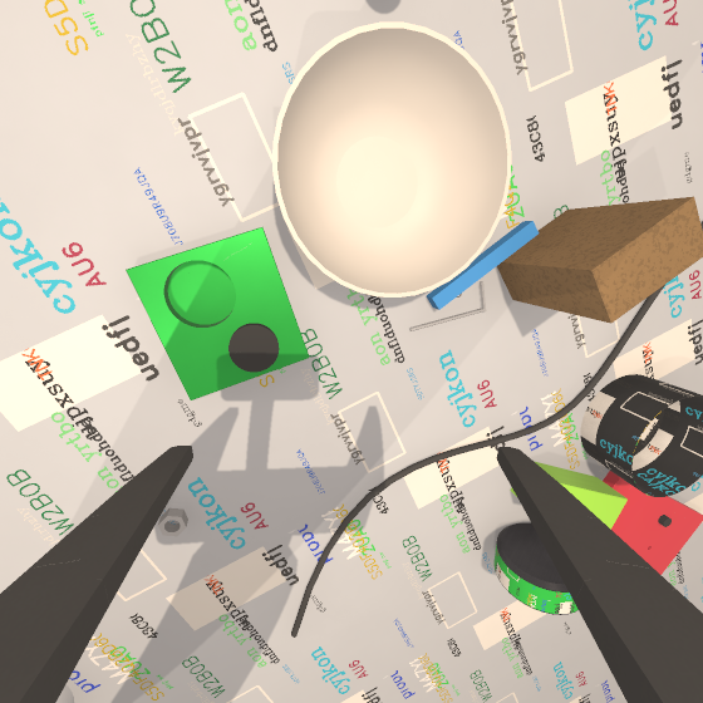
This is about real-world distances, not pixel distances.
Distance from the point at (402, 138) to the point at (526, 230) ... 12.5 centimetres
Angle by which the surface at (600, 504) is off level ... 0°
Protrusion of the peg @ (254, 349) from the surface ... 0.7 centimetres
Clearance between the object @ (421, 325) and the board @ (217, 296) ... 8.9 centimetres
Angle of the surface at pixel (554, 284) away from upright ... 0°
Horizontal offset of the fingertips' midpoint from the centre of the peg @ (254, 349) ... 3.4 centimetres
